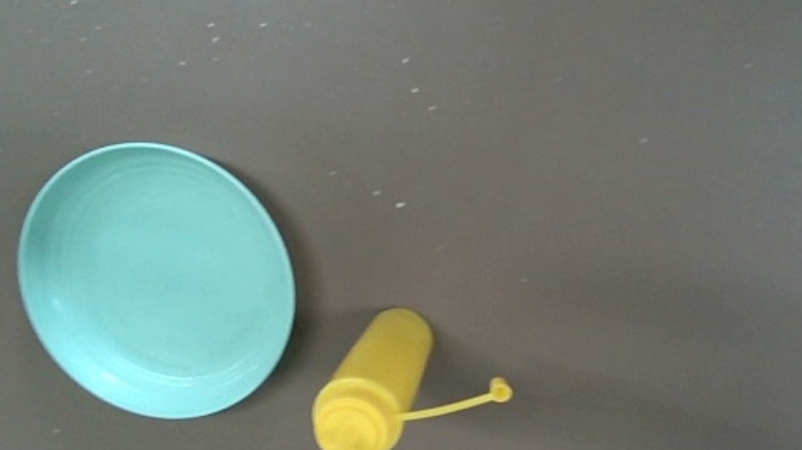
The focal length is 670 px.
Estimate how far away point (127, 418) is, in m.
0.518
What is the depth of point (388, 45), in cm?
43.5
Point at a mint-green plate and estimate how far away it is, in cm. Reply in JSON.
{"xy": [157, 268], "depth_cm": 48.1}
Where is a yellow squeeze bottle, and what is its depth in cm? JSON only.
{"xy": [363, 407], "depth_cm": 34.1}
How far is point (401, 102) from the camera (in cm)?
44.3
